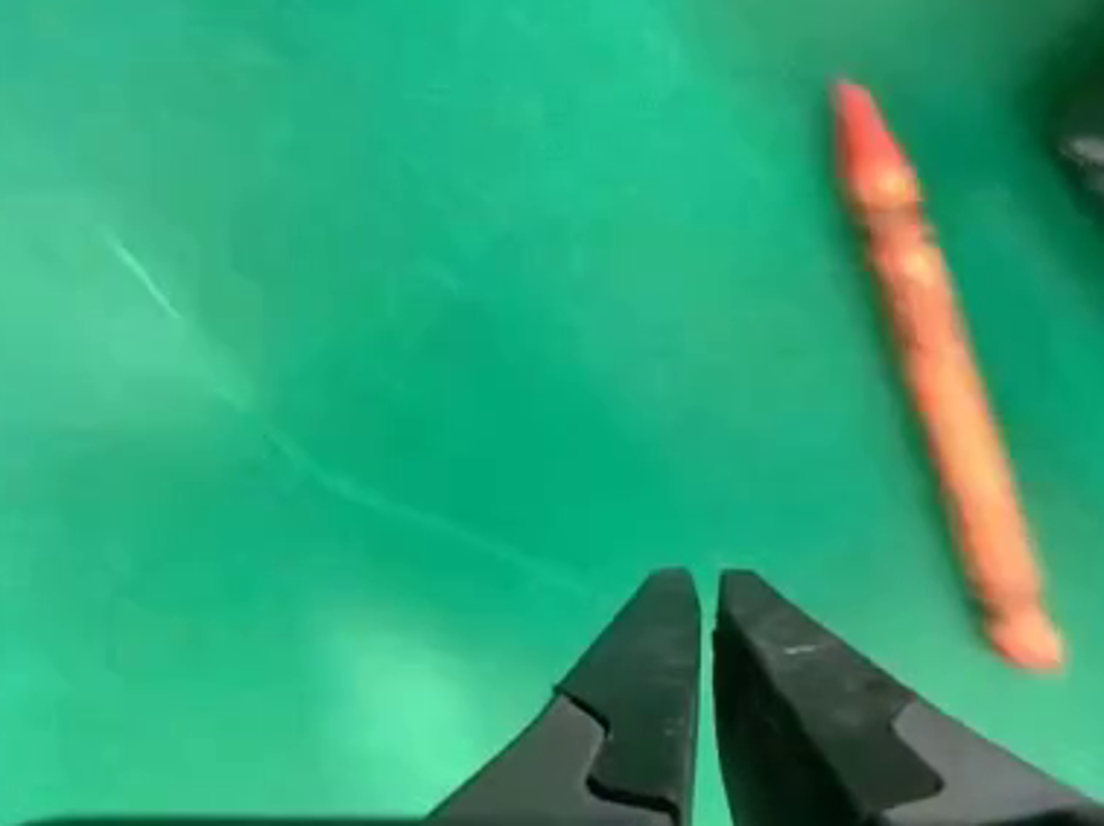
width of the orange crayon in scene: 1.1 cm
camera-to-orange crayon distance: 14.3 cm
length estimate for the orange crayon: 9.6 cm
